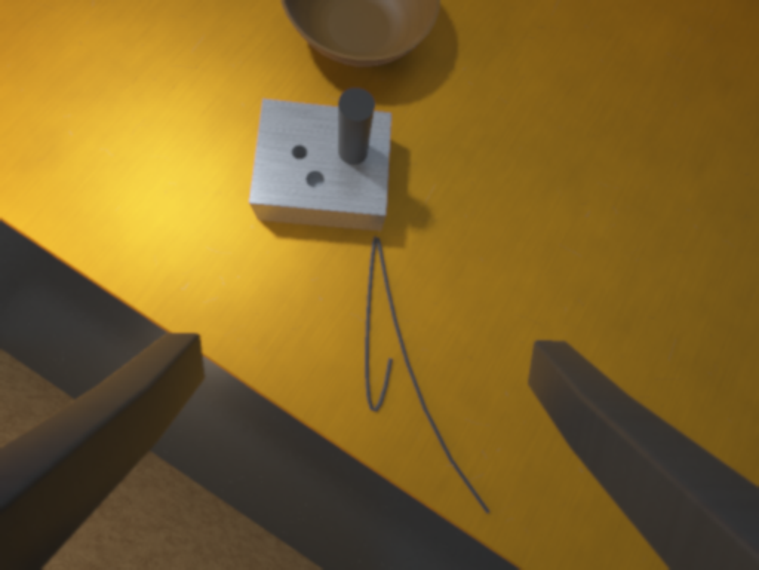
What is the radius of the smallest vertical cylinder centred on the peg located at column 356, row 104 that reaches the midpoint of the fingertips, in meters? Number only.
0.18
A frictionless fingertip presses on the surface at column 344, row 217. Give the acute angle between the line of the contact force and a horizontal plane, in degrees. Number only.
2
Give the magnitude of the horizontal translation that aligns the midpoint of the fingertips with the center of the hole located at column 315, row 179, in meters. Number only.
0.16
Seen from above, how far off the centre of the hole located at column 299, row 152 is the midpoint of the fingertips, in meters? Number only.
0.18
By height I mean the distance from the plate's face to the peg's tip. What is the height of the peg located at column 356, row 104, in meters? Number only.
0.06
